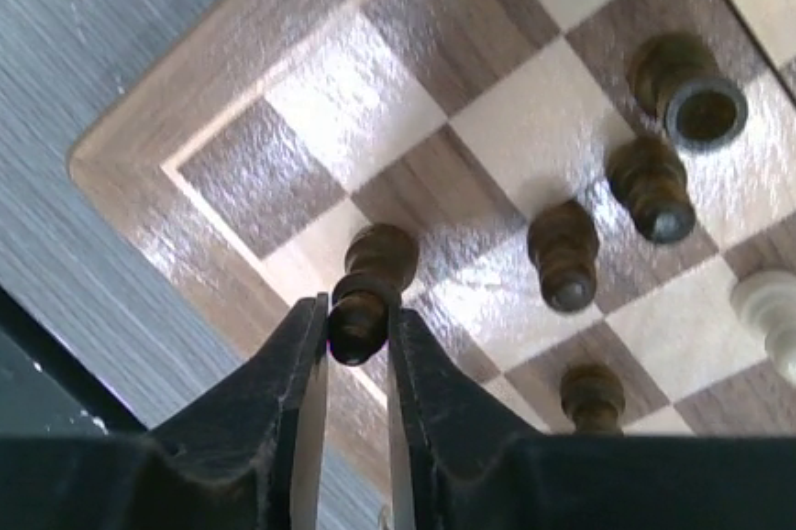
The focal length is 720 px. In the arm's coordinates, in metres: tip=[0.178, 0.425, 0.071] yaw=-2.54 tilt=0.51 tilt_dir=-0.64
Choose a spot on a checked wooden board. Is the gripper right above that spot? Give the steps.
Checked wooden board: pixel (406, 68)
Going straight down, the gripper lands at: (355, 318)
Offset right in the picture ≈ 0.006 m
Offset up in the picture ≈ 0.047 m
Picture right, in the arm's axes = (cos(yaw), sin(yaw)) = (cos(-2.54), sin(-2.54)) = (-0.824, -0.566)
Picture up, in the arm's axes = (-sin(yaw), cos(yaw)) = (0.566, -0.824)
Move = offset right × picture right + offset up × picture up = 0.006 × (-0.824, -0.566) + 0.047 × (0.566, -0.824) = (0.022, -0.042) m
Goal = tip + move = (0.178, 0.425) + (0.022, -0.042) = (0.200, 0.383) m
Length of the move = √(0.022² + (-0.042)²) = 0.047 m
Lined up (within 0.02 m)? 0.047 ≥ 0.02, so no
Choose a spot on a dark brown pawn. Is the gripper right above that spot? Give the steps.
Dark brown pawn: pixel (646, 169)
Going straight down, the gripper lands at: (355, 318)
Offset right in the picture ≈ 0.055 m
Offset up in the picture ≈ 0.031 m
Picture right, in the arm's axes = (cos(yaw), sin(yaw)) = (cos(-2.54), sin(-2.54)) = (-0.824, -0.566)
Picture up, in the arm's axes = (-sin(yaw), cos(yaw)) = (0.566, -0.824)
Move = offset right × picture right + offset up × picture up = 0.055 × (-0.824, -0.566) + 0.031 × (0.566, -0.824) = (-0.028, -0.057) m
Goal = tip + move = (0.178, 0.425) + (-0.028, -0.057) = (0.150, 0.368) m
Length of the move = √((-0.028)² + (-0.057)²) = 0.064 m
Lined up (within 0.02 m)? 0.064 ≥ 0.02, so no
